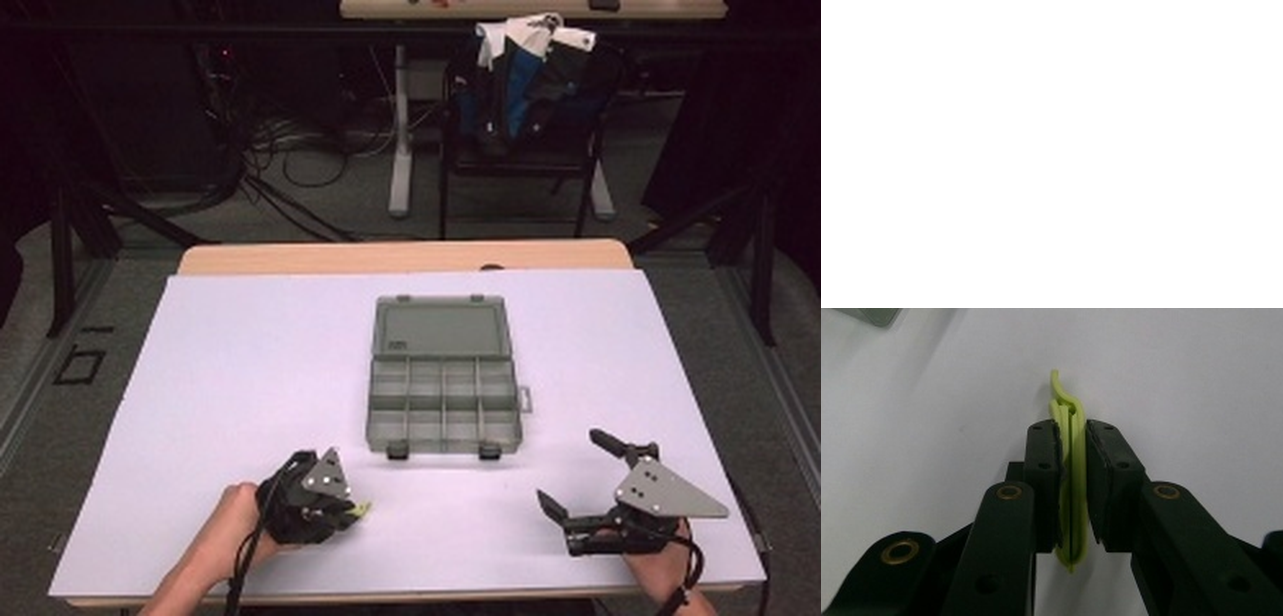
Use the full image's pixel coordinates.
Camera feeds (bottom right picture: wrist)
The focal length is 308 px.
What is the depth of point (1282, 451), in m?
0.112
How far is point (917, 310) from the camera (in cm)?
12.4
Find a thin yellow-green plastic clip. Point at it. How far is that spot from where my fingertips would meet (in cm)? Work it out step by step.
Where the fingertips would meet: pixel (1077, 451), depth ≈ 11.2 cm
Thin yellow-green plastic clip: pixel (1071, 468), depth ≈ 9.1 cm
Forward = object depth - fingertip depth = 9.1 - 11.2 = -2.1 cm
Right of the fingertips ≈ -0.3 cm
Down from the fingertips ≈ 0.4 cm
Total distance = sqrt(forward^2 + right^2 + down^2) = sqrt((-2.1)^2 + (-0.3)^2 + 0.4^2) = 2.2 cm
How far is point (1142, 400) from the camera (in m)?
0.116
